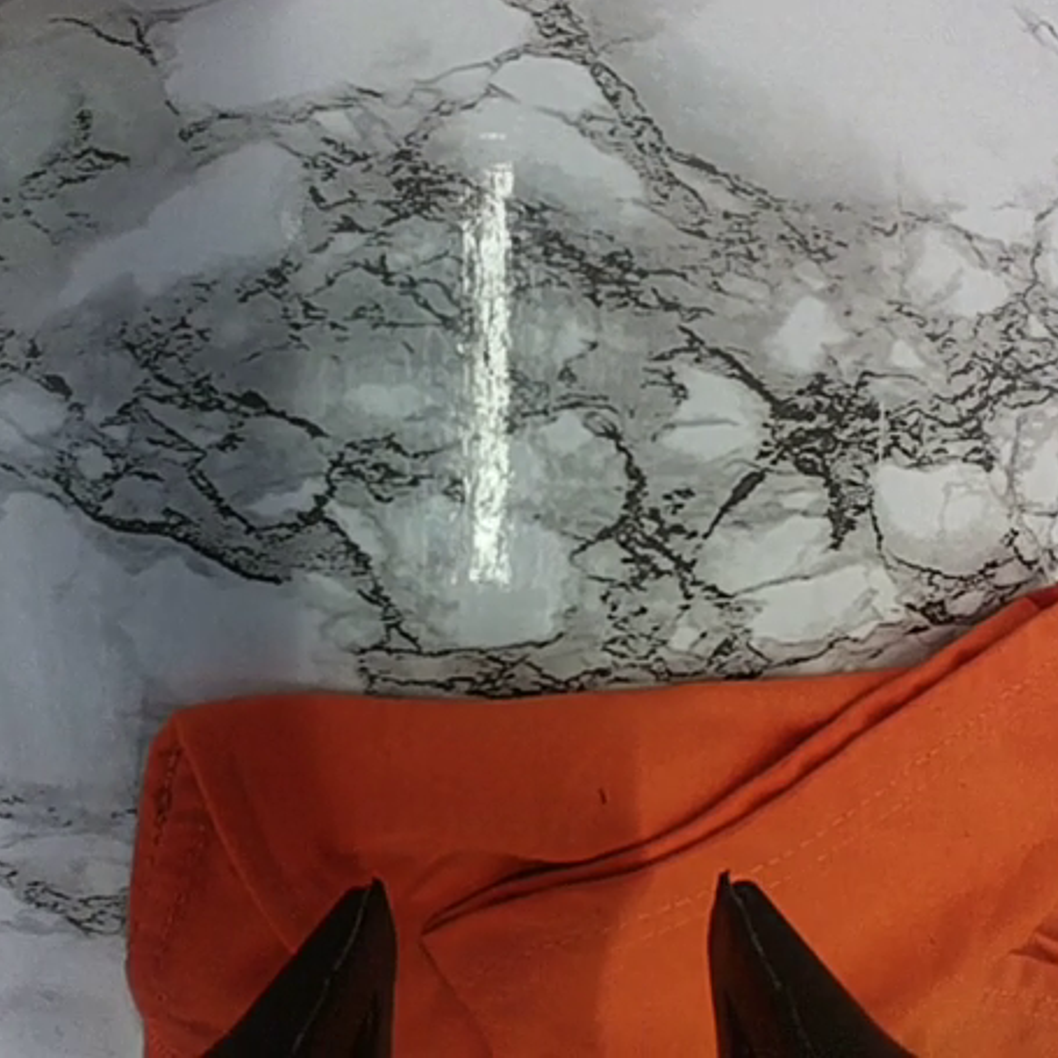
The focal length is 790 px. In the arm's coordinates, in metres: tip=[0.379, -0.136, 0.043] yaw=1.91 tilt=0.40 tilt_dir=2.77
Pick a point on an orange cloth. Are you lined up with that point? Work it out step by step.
Orange cloth: pixel (1012, 831)
Going straight down, the gripper lands at: (515, 846)
Offset right in the image ≈ 0.115 m
Offset up in the image ≈ -0.028 m
Image right, in the arm's axes = (cos(yaw), sin(yaw)) = (cos(1.91), sin(1.91)) = (-0.333, 0.943)
Image up, in the arm's axes = (-sin(yaw), cos(yaw)) = (-0.943, -0.333)
Move = offset right × image right + offset up × image up = 0.115 × (-0.333, 0.943) + (-0.028) × (-0.943, -0.333) = (-0.012, 0.118) m
Target = tip + move = (0.379, -0.136) + (-0.012, 0.118) = (0.367, -0.018) m
Distance to move = √((-0.012)² + 0.118²) = 0.119 m
Lined up (within 0.02 m)? 0.119 ≥ 0.02, so no
